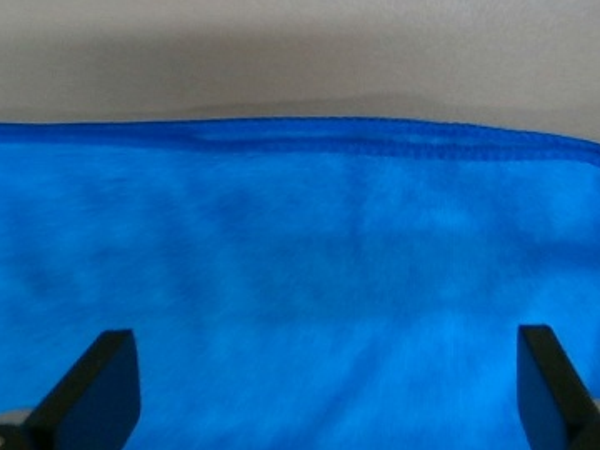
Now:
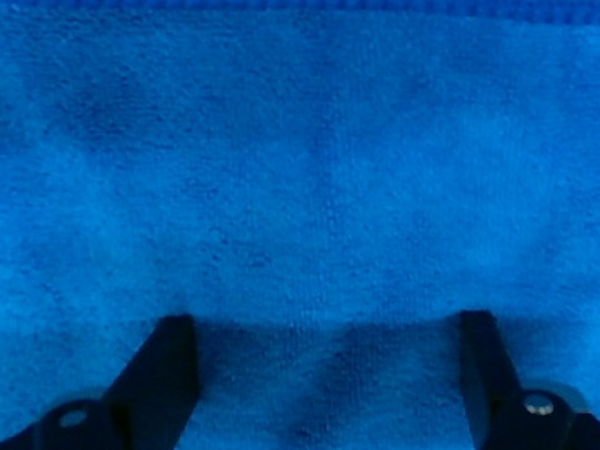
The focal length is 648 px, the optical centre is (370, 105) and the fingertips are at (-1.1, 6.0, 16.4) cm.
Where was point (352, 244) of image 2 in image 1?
[373, 285]
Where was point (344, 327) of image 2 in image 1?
[369, 334]
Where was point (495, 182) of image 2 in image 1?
[456, 251]
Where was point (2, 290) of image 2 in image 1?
[166, 313]
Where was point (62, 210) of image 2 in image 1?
[203, 265]
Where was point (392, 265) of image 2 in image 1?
[396, 298]
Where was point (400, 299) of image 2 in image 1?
[401, 317]
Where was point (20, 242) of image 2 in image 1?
[179, 284]
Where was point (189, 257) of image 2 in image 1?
[275, 293]
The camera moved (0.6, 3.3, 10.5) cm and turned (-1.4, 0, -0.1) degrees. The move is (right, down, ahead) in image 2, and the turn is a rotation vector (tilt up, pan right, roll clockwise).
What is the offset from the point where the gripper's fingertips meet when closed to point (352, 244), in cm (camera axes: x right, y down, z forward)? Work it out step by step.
In image 1: (373, 285)
Lens distortion: small, but the parallax is too slight for a reliable depth
Depth by eye ≈ 14.7 cm
Right of the camera = (x - centre x) · depth / focal length = (352 - 370) · 14.7 / 648 = -0.4 cm
Down from the camera = (y - centre y) · depth / focal length = (244 - 105) · 14.7 / 648 = 3.2 cm
From the fingertips = (right, down, depth) - fingertips = (-0.4, 3.2, 14.7) - (-1.1, 6.0, 16.4) = (0.7, -2.8, -1.7) cm
Between the fingers? no
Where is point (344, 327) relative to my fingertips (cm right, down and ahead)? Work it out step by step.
In image 1: (369, 334)
Lens distortion: small
With the camera's turn undone = (369, 334) rotated by (1.4, 0, 0.1) degrees = (369, 316)
Disparity in x = 369 - 344 = 25 px
Pixels from centre = 369 - 370 = -1 px
Depth = (focal length · move right - pixels from centre · move ahead) / disparity = (648 · 0.6 - (-1) · 10.5) / 25 = (388.8 - (-10.5)) / 25 = 399.3 / 25 = 16.0 cm
Right of the camera = (x - centre x) · depth / focal length = (344 - 370) · 16.0 / 648 = -0.6 cm
Down from the camera = (y - centre y) · depth / focal length = (327 - 105) · 16.0 / 648 = 5.5 cm
From the fingertips = (right, down, depth) - fingertips = (-0.6, 5.5, 16.0) - (-1.1, 6.0, 16.4) = (0.5, -0.5, -0.4) cm
Between the fingers? yes
